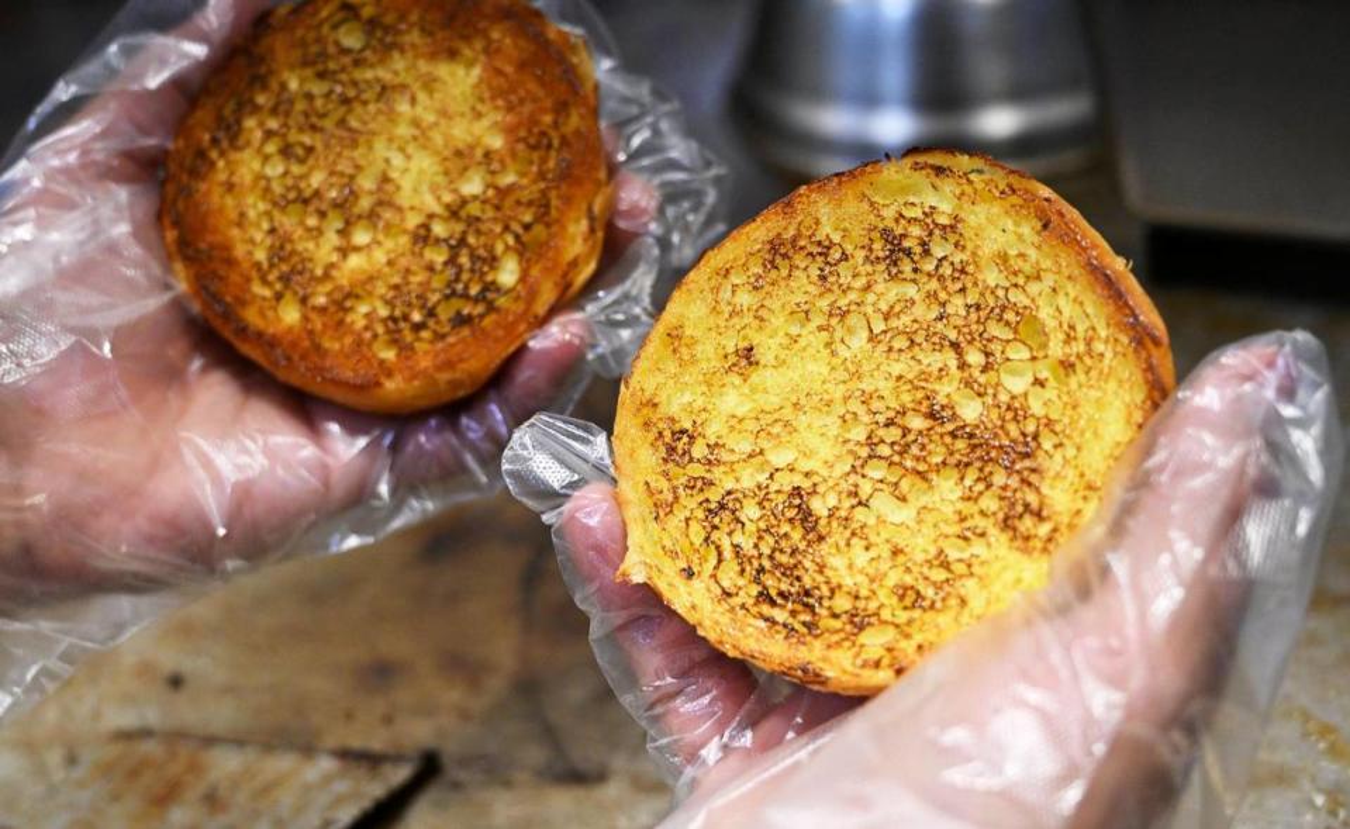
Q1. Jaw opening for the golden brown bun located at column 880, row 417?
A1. 10.3 cm.

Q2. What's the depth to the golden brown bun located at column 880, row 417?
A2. 36.5 cm.

